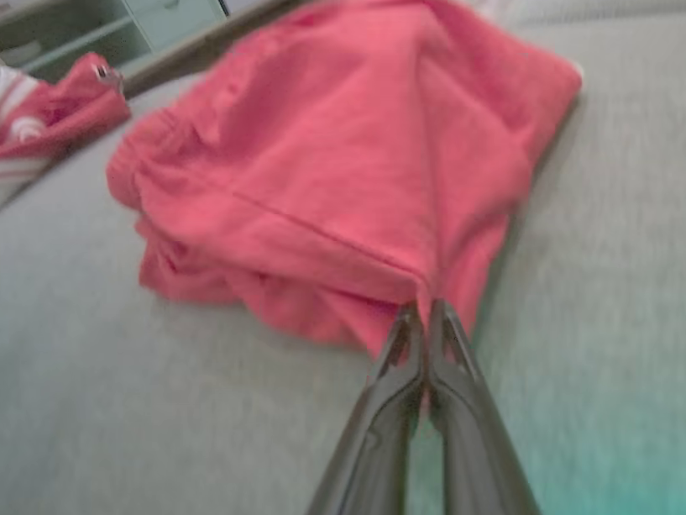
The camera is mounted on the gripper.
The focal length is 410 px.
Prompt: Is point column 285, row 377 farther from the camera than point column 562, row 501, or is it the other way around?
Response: Point column 285, row 377

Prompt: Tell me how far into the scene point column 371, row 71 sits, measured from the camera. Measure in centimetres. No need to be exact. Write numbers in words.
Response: Fourteen centimetres

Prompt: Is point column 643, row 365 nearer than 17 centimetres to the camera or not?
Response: Yes

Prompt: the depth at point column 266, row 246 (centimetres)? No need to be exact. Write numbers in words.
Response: Thirteen centimetres

